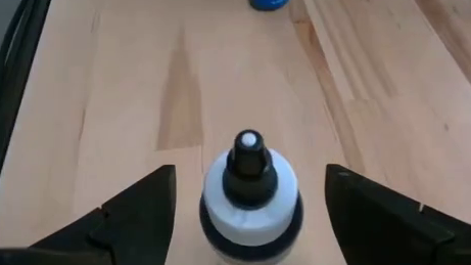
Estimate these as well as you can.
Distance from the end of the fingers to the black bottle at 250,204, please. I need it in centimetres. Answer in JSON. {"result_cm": 1.8}
